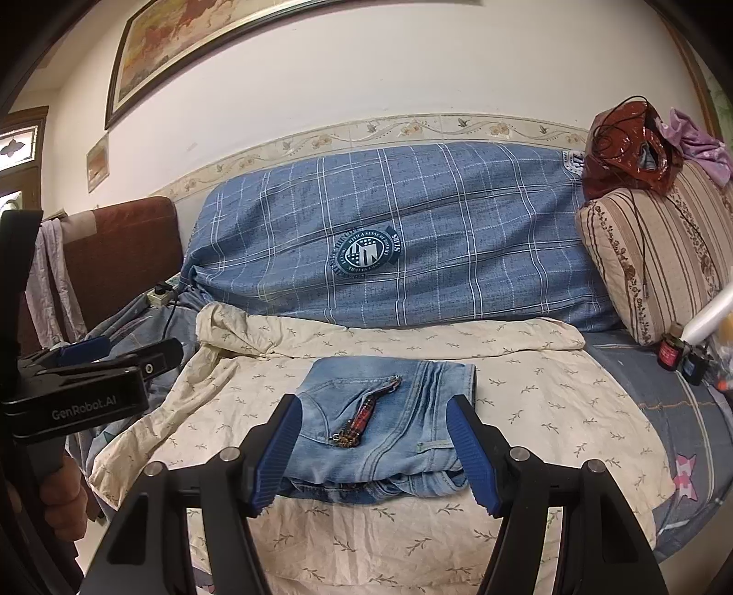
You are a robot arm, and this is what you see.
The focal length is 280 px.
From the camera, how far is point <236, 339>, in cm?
57.5 cm
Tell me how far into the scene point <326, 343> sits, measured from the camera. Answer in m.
0.594 m
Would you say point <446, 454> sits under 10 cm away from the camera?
no
